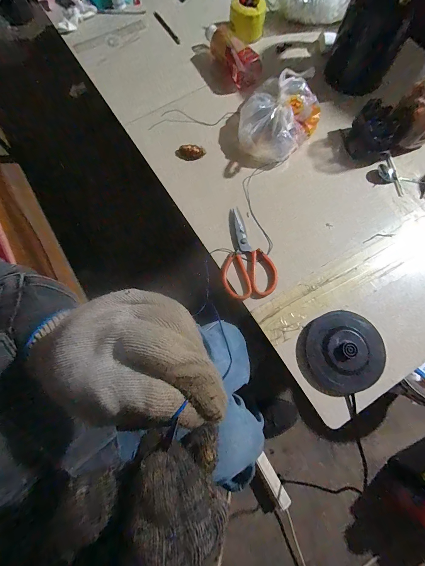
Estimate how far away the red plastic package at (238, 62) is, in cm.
67.3
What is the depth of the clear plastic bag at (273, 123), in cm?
60.6
